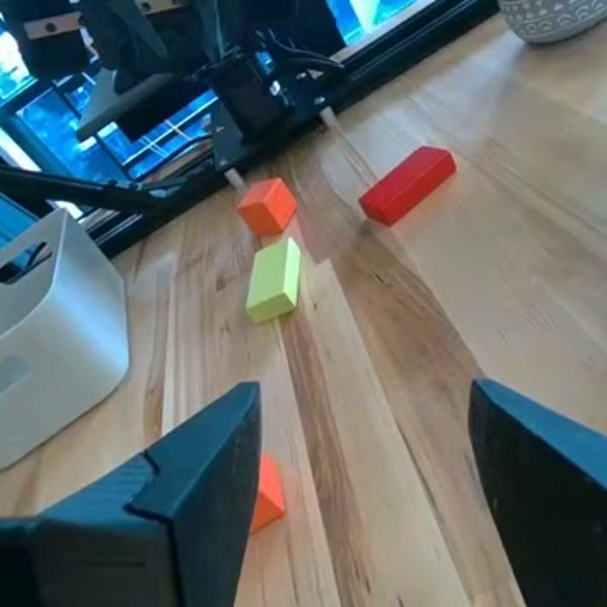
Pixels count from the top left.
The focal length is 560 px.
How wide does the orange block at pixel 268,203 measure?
1.6 inches
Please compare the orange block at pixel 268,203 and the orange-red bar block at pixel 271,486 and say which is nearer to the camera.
The orange-red bar block
